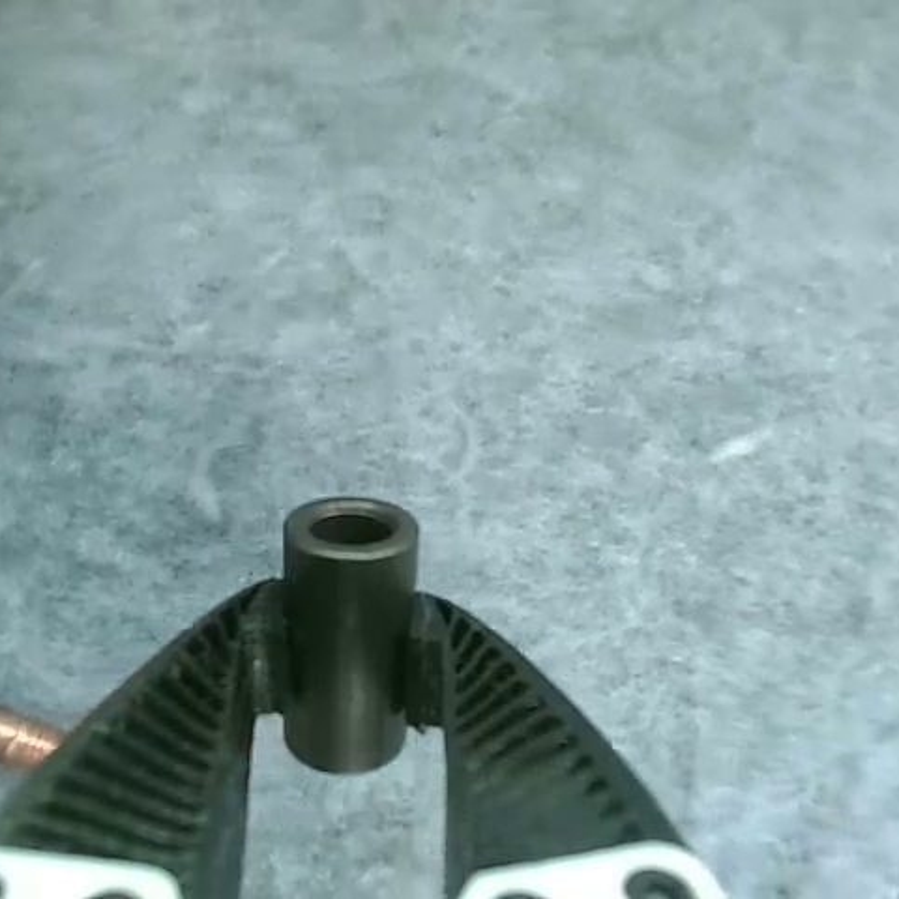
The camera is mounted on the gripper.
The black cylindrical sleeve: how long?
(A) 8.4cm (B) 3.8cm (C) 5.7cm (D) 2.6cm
B
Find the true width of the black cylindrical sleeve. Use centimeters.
1.6cm
